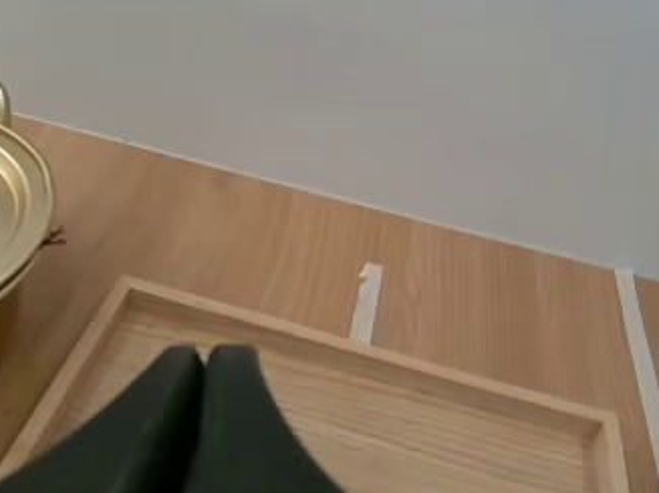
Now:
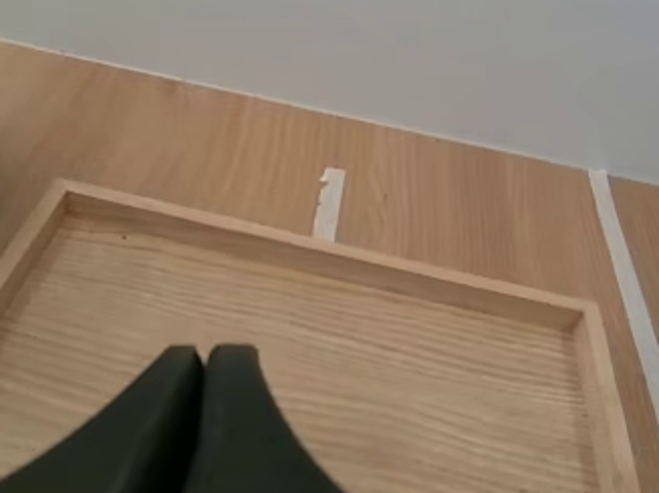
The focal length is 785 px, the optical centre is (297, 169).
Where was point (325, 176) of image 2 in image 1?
[364, 272]
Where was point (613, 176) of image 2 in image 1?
[639, 276]
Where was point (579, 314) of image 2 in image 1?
[598, 424]
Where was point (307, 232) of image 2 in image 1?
[345, 332]
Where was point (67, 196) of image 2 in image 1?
[130, 292]
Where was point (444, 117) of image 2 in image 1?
[478, 216]
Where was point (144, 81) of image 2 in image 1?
[198, 172]
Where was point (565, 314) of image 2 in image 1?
[585, 424]
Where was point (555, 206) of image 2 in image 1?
[581, 307]
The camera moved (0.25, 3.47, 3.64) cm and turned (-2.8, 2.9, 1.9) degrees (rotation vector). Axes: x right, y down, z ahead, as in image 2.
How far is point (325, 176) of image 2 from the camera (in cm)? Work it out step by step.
In image 1: (364, 272)
Lens distortion: small
With the camera's turn undone = (364, 272) rotated by (2.8, -2.9, -1.9) degrees = (327, 231)
Parallax in y = 231 - 176 = 55 px
Pixels from centre = 231 - 169 = 62 px
Depth = (focal length · move down - pixels from centre · move ahead) / parallax = (785 · 3.47 - 62 · 3.64) / 55 = (2723.95 - 225.68) / 55 = 2498.27 / 55 = 45.4 cm
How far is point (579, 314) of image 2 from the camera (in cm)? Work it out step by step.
In image 1: (598, 424)
Lens distortion: small
With the camera's turn undone = (598, 424) rotated by (2.8, -2.9, -1.9) degrees = (557, 369)
Parallax in y = 369 - 314 = 55 px
Pixels from centre = 369 - 169 = 200 px
Depth = (focal length · move down - pixels from centre · move ahead) / parallax = (785 · 3.47 - 200 · 3.64) / 55 = (2723.95 - 728) / 55 = 1995.95 / 55 = 36.3 cm
